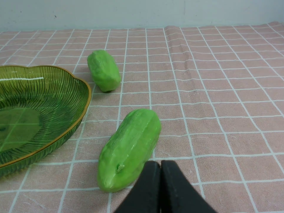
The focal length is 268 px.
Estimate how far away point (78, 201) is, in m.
0.280
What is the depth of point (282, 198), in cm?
28.0
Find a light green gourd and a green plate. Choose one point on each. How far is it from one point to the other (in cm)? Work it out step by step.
Light green gourd: at (104, 70), depth ≈ 43.3 cm
Green plate: at (68, 89), depth ≈ 43.0 cm
Difference across the image ≈ 6.3 cm
Depth difference = 43.3 − 43.0 = 0.3 cm
Distance = √(difference across the image² + depth difference²) = √(6.3² + 0.3²) = 6.3 cm
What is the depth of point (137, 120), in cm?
31.5
